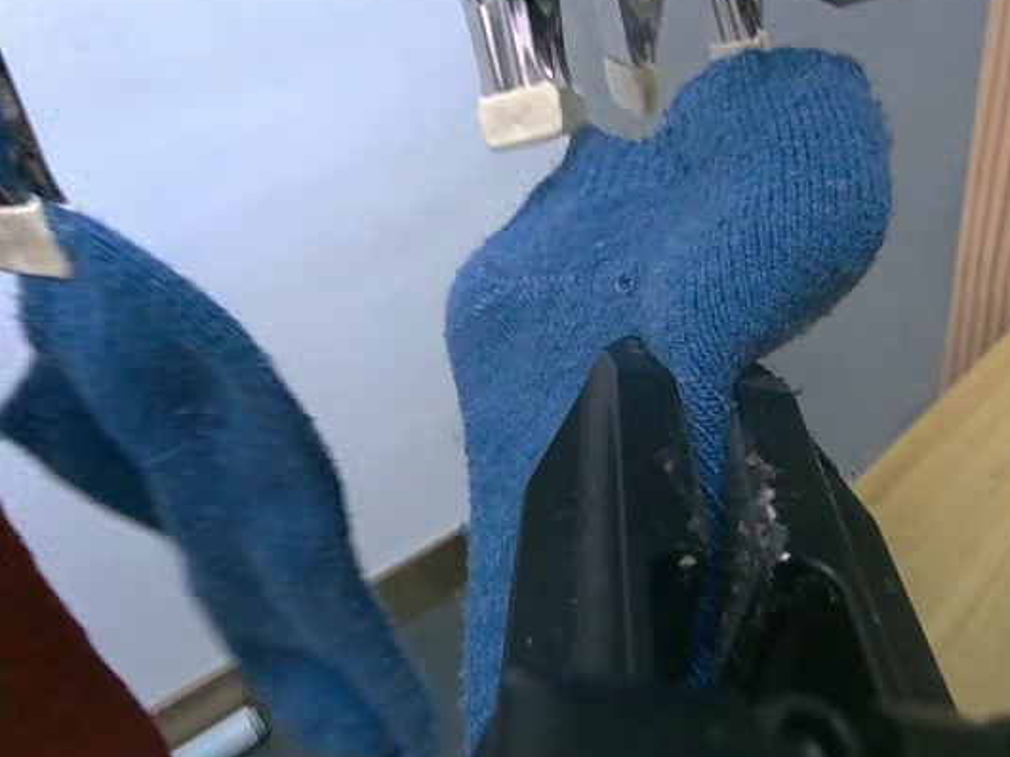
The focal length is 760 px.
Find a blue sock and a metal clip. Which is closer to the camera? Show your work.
Blue sock: at (707, 237), depth: about 9.1 cm
Metal clip: at (528, 98), depth: about 15.0 cm
Compare the depths: 9.1 < 15.0
Answer: blue sock
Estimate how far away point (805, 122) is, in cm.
9.2
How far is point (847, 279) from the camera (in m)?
0.09
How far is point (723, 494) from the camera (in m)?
0.07
